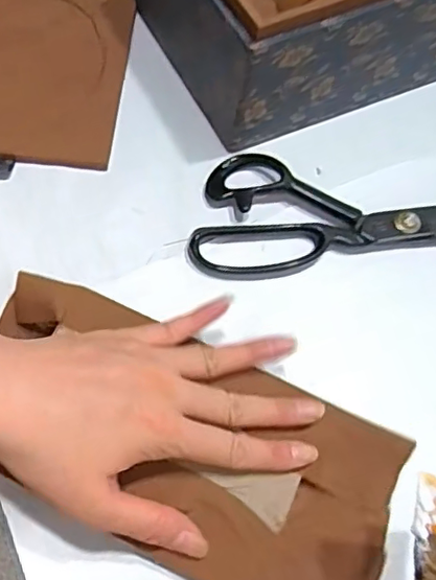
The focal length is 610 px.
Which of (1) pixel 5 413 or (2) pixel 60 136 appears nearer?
(1) pixel 5 413

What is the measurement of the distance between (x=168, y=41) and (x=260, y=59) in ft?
0.36

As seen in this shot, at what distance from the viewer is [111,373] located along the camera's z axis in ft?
0.99

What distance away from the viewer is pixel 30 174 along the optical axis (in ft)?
1.45

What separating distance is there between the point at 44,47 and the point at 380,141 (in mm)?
274

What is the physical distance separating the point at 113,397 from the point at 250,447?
8.2 cm

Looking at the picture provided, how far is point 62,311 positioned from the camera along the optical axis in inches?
14.17

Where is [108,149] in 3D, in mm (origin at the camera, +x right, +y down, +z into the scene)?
(-86, -106, 459)

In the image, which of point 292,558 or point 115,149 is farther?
point 115,149

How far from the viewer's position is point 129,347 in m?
0.33

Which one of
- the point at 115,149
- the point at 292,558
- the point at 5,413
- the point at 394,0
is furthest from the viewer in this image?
the point at 115,149

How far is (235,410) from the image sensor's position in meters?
0.34

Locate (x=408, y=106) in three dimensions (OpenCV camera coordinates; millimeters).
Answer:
(138, -139, 509)

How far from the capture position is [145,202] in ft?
1.44

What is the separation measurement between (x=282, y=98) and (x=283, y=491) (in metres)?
0.26

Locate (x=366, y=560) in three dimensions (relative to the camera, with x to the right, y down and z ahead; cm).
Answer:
(7.4, 14.4, 33.6)

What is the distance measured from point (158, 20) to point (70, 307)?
255 millimetres

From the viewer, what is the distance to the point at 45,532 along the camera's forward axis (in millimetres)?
323

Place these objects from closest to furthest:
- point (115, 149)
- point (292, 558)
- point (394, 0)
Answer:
1. point (292, 558)
2. point (394, 0)
3. point (115, 149)

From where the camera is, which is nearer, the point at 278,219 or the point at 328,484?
the point at 328,484

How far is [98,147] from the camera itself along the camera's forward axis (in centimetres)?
45.8

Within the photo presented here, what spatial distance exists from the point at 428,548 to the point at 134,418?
0.14 meters

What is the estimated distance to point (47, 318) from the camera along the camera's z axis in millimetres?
357
